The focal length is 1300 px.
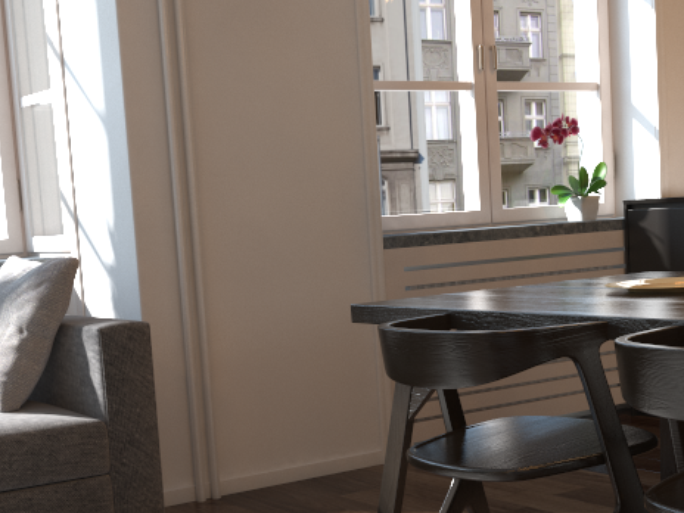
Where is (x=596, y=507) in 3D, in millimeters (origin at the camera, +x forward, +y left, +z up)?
(3778, -750, -740)

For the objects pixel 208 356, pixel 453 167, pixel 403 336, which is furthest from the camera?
pixel 453 167

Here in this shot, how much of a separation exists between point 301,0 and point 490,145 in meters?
1.13

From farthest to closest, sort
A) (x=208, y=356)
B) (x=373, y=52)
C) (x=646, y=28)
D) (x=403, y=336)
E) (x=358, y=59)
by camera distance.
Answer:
(x=373, y=52) > (x=646, y=28) > (x=358, y=59) > (x=208, y=356) > (x=403, y=336)

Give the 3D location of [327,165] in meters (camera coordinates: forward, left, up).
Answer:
(4.53, 0.05, 0.31)

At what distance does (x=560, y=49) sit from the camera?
60.5m

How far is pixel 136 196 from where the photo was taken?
163 inches

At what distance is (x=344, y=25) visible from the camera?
180 inches

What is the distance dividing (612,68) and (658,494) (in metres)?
3.64

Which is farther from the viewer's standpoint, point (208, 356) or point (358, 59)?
point (358, 59)

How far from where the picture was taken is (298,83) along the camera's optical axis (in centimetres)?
446

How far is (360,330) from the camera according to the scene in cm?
460

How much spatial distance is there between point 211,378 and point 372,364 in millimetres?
662

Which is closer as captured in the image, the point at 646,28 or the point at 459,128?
the point at 646,28

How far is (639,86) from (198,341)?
7.66ft

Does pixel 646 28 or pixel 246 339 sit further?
pixel 646 28

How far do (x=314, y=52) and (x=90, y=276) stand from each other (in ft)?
3.52

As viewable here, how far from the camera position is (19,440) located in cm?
332

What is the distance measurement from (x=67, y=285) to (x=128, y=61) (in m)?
0.87

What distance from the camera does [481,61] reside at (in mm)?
5170

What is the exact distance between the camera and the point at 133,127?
4130 millimetres

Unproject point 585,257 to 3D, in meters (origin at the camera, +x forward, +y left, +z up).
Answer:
(5.20, -0.97, 0.00)

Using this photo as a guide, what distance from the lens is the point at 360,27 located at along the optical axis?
459cm
